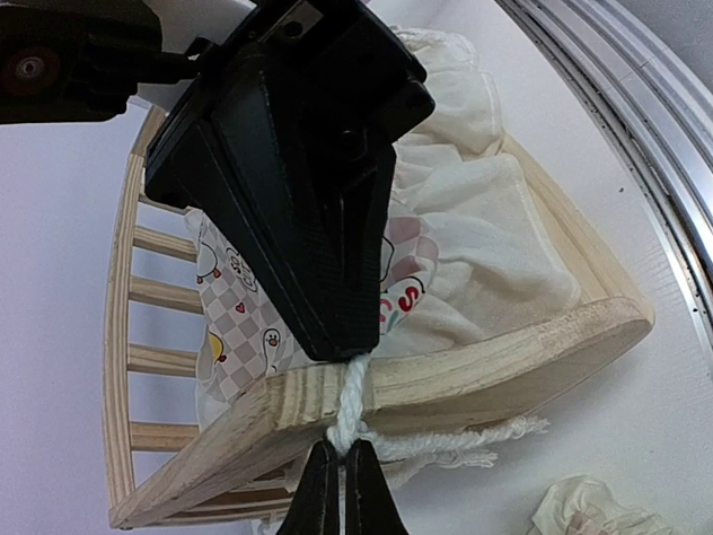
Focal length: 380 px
Measured from the camera, the spot at pixel (658,359) is 240 millimeters away.
The z-distance from the camera to the spot at pixel (279,410) is 89 millimeters.
The spot at pixel (503,492) appears at a camera distance of 308 millimeters.
In this photo, of the spot at pixel (263,124) and the spot at pixel (636,250), the more distant one is the spot at pixel (636,250).
